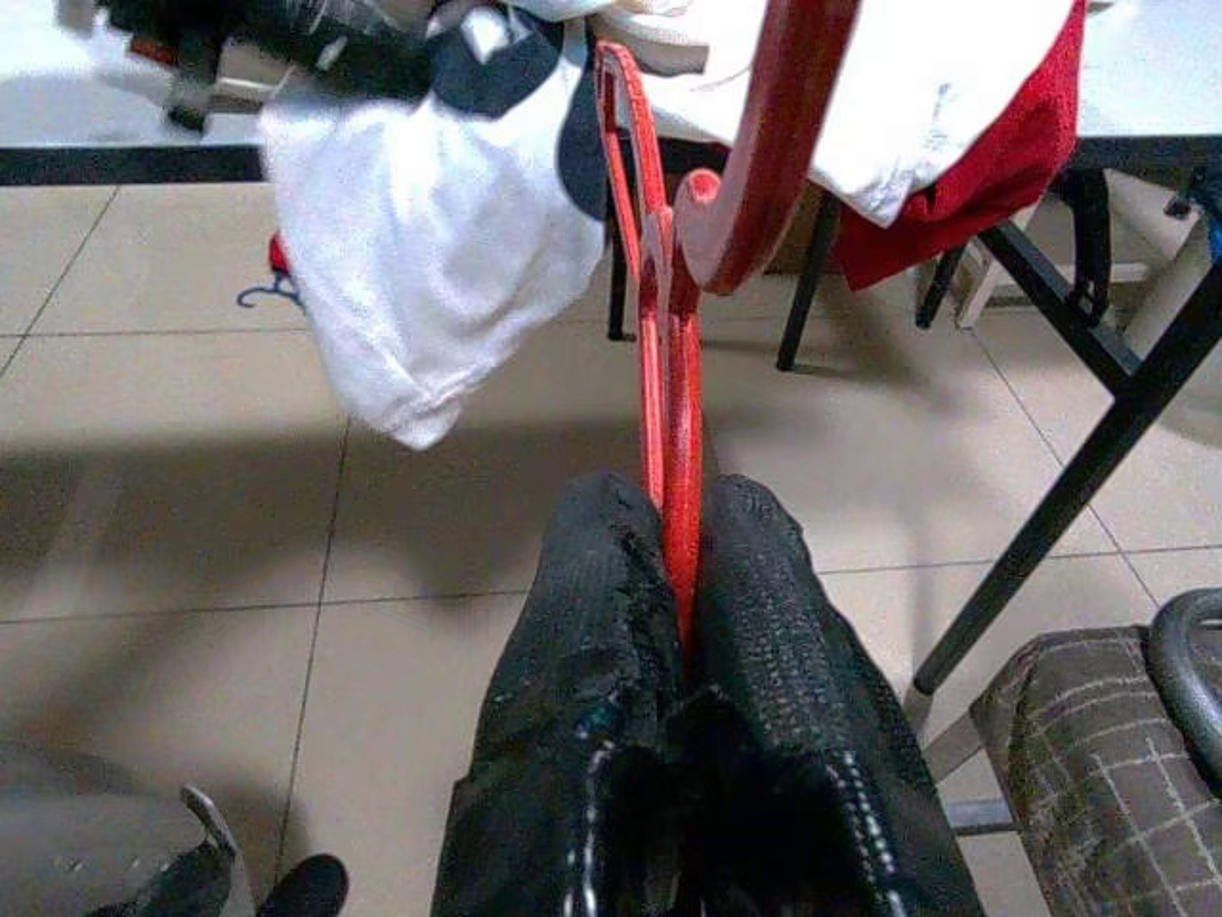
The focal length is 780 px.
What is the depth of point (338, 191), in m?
0.312
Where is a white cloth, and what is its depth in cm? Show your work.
Location: (434, 230)
Opposite edges: (301, 286), (586, 212)
Size in the image = sqrt((586 - 301)^2 + (286 - 212)^2) = 294 px
Real size ≈ 12.7 cm
Distance = focal length * real size / size in the image = 780 * 12.7 / 294 = 33.7 cm
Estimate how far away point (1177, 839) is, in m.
0.428
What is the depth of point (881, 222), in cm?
33.0
